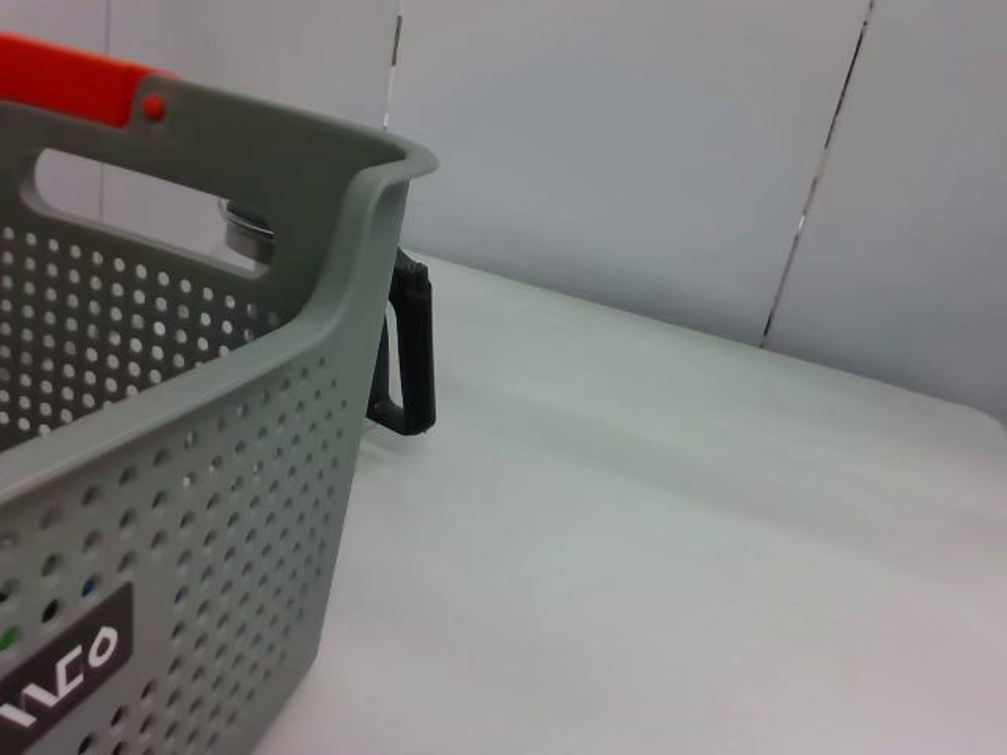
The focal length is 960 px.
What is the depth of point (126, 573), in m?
0.20
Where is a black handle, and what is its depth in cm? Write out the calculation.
Location: (411, 294)
Opposite edges: (402, 252), (402, 434)
Size in the image = 434 − 252 = 182 px
True size ≈ 9.6 cm
Distance from the camera = focal length × true size ÷ size in the image = 960 × 9.6 ÷ 182 = 50.6 cm
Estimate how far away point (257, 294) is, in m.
0.35
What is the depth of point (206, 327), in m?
0.37
